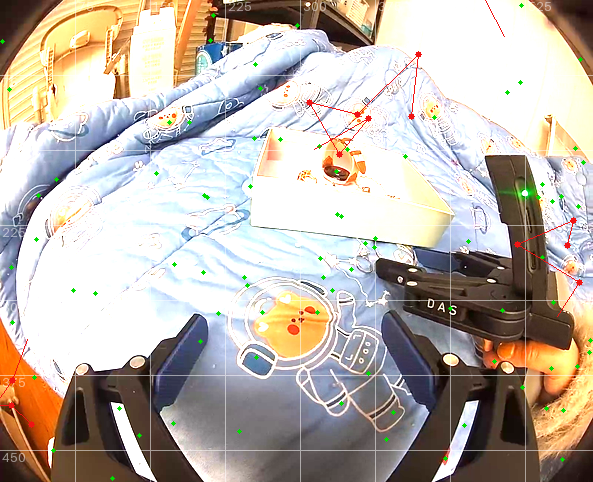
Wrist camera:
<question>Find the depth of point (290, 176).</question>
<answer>Roughly 27.4 centimeters.</answer>
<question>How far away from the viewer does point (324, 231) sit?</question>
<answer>Roughly 20.4 centimeters from the viewpoint.</answer>
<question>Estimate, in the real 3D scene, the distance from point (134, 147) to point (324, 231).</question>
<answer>Best guess: 26.8 centimeters.</answer>
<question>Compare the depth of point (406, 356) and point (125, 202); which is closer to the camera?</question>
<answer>Closer: point (406, 356)</answer>
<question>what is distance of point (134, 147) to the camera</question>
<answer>It's 22.2 centimeters away.</answer>
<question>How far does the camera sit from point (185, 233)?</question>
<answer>Maybe 17.2 centimeters.</answer>
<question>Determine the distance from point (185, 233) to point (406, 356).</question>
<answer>17.6 centimeters</answer>
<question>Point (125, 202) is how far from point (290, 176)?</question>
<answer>I'd say 19.5 centimeters.</answer>
